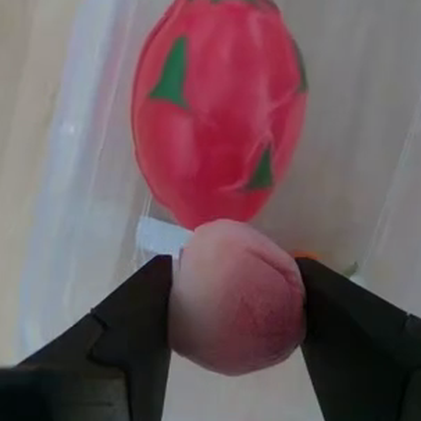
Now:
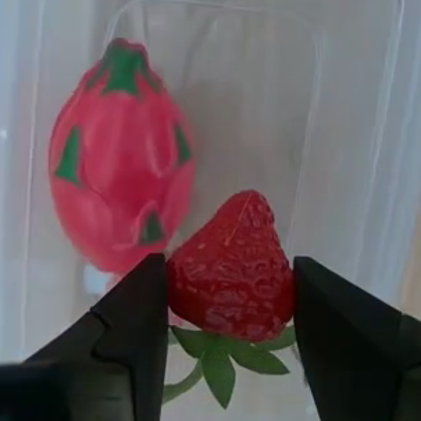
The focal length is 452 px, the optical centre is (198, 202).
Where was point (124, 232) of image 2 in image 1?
[223, 168]
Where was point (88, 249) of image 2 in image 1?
[169, 185]
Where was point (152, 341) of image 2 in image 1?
on the gripper
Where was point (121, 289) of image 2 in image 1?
on the gripper
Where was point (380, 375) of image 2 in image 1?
on the gripper
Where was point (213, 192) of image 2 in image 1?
[302, 158]
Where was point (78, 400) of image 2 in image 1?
on the gripper
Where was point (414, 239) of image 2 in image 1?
out of view
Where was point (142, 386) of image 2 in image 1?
on the gripper
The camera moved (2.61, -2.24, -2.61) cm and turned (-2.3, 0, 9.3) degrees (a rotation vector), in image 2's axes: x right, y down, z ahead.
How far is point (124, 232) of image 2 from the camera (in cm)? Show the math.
Same point in image 1: (223, 168)
Lens distortion: small
With the camera's turn undone = (223, 168) rotated by (2.3, 0, -9.3) degrees = (216, 146)
Parallax in x = 216 − 124 = 92 px
Pixels from centre = 216 − 198 = 18 px
Depth = (focal length × move right − pixels from centre × move ahead) ÷ parallax = (452 × 2.61 − 18 × (-2.61)) ÷ 92 = (1179.72 − (-46.98)) ÷ 92 = 1226.7 ÷ 92 = 13.3 cm
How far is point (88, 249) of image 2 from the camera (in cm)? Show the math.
Same point in image 1: (169, 185)
Lens distortion: small
With the camera's turn undone = (169, 185) rotated by (2.3, 0, -9.3) degrees = (165, 172)
Parallax in x = 165 − 88 = 77 px
Pixels from centre = 165 − 198 = -33 px
Depth = (focal length × move right − pixels from centre × move ahead) ÷ parallax = (452 × 2.61 − (-33) × (-2.61)) ÷ 77 = (1179.72 − 86.13) ÷ 77 = 1093.59 ÷ 77 = 14.2 cm
